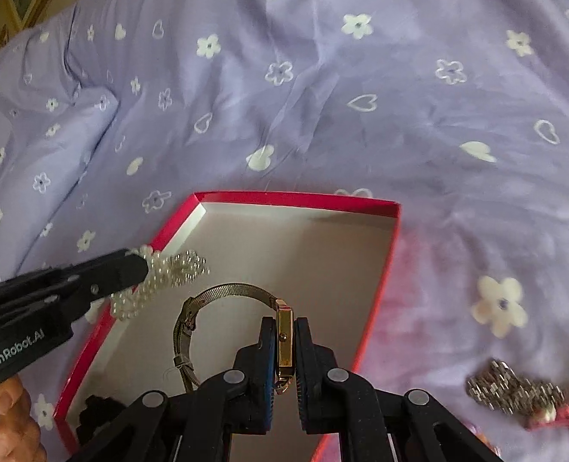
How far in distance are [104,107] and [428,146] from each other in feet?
2.23

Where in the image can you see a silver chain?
[508,385]

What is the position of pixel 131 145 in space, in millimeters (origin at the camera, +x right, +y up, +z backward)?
(-301, 177, -443)

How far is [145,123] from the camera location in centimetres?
44.9

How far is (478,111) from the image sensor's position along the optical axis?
22.5cm

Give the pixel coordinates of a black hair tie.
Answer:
(98, 413)

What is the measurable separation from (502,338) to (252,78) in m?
0.43

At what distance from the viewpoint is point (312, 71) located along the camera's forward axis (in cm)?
33.2

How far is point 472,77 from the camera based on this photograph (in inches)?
9.43

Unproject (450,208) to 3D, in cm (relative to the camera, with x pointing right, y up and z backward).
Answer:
(13.0, 2.1, -17.8)

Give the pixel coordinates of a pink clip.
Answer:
(561,415)

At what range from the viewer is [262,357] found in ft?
0.27

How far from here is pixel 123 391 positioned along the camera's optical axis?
0.16 meters

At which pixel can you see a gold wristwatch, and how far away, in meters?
(285, 340), 0.101 meters

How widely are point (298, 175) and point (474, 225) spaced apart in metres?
0.17

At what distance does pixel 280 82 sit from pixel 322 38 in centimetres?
9.3

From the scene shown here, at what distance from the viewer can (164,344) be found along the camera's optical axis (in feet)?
0.59

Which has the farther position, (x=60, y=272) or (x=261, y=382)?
(x=60, y=272)

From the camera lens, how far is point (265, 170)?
0.969ft

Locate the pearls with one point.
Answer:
(156,277)

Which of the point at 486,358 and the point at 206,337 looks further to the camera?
the point at 206,337
